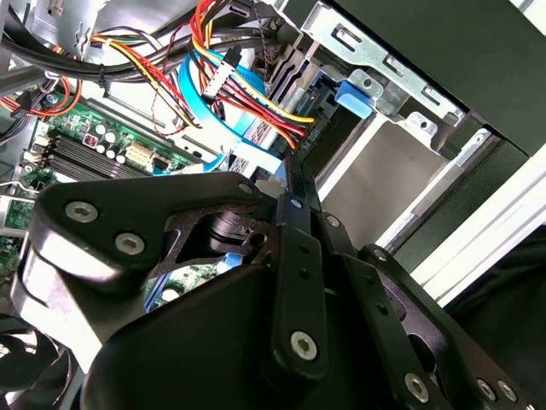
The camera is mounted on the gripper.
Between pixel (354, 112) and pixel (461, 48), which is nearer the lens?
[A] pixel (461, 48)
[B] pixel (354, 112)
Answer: A
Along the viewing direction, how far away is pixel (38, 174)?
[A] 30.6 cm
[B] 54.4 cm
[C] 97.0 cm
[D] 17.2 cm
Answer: A
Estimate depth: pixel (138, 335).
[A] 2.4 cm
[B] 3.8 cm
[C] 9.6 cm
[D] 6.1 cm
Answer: D
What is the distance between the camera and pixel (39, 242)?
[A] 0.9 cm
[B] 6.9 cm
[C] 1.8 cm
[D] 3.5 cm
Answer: B
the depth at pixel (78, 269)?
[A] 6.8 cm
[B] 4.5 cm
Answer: A
